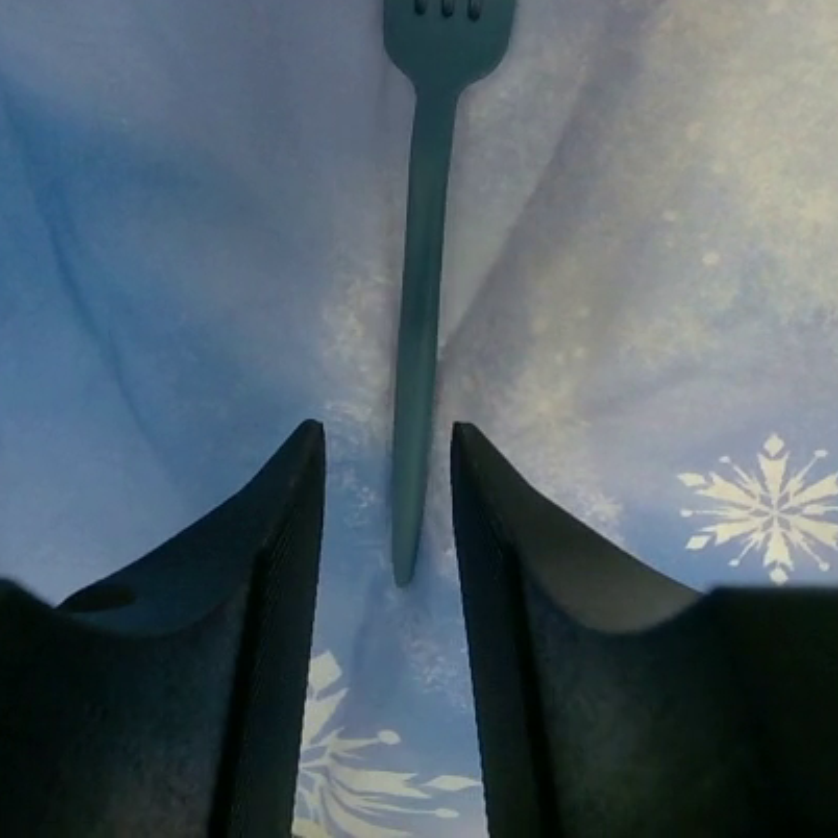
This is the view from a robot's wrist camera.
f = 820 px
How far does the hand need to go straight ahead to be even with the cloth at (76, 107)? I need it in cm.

6.2

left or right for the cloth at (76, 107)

left

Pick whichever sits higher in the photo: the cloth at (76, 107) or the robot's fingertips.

the cloth at (76, 107)

